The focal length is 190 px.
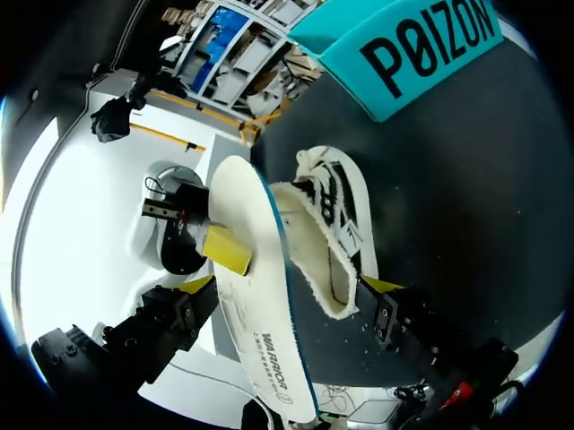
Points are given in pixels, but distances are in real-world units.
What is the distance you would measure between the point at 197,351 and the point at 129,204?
1.327m

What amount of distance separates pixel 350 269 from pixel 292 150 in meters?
0.330

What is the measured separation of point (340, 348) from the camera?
8.71 inches

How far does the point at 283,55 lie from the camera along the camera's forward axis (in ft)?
5.641

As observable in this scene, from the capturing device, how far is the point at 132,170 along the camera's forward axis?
1.315 metres

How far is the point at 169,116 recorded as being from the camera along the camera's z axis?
1636 millimetres

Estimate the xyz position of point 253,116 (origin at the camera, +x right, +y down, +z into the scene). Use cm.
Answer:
(-45.9, -131.9, 235.2)

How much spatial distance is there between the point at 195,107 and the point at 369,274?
210.9 cm

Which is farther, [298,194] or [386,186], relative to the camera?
[386,186]

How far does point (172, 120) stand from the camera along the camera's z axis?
5.576ft

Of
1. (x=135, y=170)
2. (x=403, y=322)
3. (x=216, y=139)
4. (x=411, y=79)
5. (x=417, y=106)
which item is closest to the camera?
(x=403, y=322)

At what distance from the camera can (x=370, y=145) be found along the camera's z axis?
26.9 centimetres

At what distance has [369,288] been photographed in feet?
0.290

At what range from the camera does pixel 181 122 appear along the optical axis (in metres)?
1.759

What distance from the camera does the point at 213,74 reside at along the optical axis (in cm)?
160.1

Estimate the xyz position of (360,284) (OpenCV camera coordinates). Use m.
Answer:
(0.042, 0.041, 0.097)

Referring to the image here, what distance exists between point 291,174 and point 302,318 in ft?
0.983

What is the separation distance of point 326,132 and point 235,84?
1.976m

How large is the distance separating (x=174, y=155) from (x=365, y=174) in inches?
79.52

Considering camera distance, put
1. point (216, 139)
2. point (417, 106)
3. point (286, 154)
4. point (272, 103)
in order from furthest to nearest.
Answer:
point (272, 103)
point (216, 139)
point (286, 154)
point (417, 106)

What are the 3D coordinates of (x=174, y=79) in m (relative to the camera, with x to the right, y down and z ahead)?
(-1.152, -1.368, 1.326)

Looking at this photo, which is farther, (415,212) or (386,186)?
(386,186)

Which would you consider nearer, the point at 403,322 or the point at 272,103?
the point at 403,322
